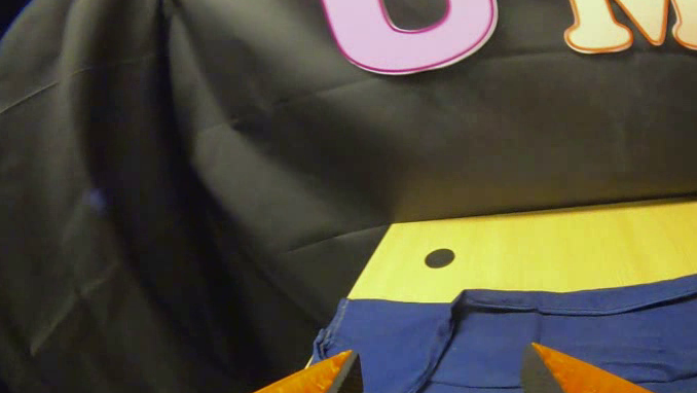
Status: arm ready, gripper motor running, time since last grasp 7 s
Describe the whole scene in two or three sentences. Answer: A blue fabric item, possibly a garment, lies on a yellowish wood-look table with a dark round spot on it. Black fabric hangs behind and beside the table, with parts of large decorative letters showing at the top. Two orange-and-dark gripper fingers poke in at the bottom edge.
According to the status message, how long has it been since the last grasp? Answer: It has been 7 s since the last grasp.
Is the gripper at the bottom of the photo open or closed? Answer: The gripper is open, with its two fingers apart.
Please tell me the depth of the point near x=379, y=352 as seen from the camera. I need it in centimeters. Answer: The point near x=379, y=352 sits about 36.1 cm away.
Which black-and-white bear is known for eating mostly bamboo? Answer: The giant panda is known for eating mostly bamboo.
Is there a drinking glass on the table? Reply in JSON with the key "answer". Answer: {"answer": "no"}
